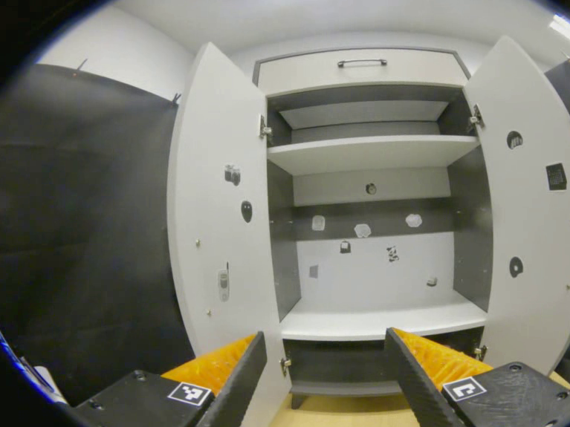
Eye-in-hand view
pixel (523, 270) vs pixel (332, 57) nearer: pixel (523, 270)
dist pixel (348, 91) to pixel (523, 270): 21.0 inches
closer: pixel (415, 154) or pixel (174, 89): pixel (415, 154)
